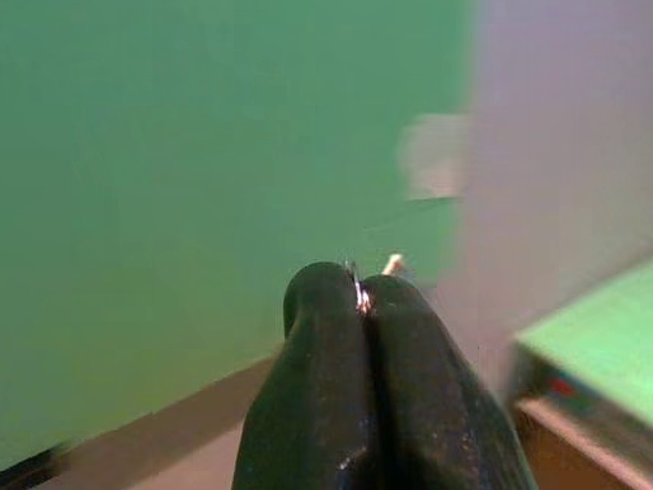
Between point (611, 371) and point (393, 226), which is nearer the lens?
Point (393, 226)
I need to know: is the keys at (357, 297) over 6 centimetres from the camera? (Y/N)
Y
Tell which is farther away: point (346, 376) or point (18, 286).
Point (18, 286)
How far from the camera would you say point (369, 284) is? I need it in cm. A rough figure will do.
9 centimetres
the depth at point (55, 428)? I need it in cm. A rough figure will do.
22 centimetres
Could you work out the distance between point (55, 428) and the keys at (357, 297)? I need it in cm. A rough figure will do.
20 centimetres
